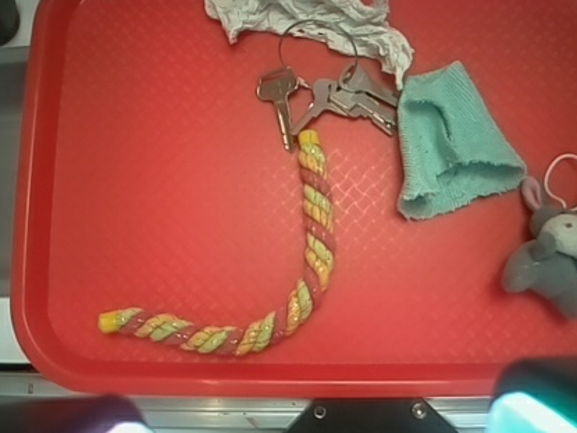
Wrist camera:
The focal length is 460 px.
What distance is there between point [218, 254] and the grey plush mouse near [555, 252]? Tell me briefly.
7.8 in or so.

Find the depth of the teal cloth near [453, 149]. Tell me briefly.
Around 10.6 in.

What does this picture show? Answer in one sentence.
A red tray holds a curved, twisted multicoloured rope-like object, a ring of keys, a teal knitted cloth, a crumpled white cloth or paper and a grey plush toy.

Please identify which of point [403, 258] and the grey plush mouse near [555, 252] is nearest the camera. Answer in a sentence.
That would be the grey plush mouse near [555, 252].

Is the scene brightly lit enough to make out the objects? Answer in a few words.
Yes, it is well lit

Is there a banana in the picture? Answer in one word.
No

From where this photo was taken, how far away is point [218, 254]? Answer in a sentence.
I'd say 11.4 in.

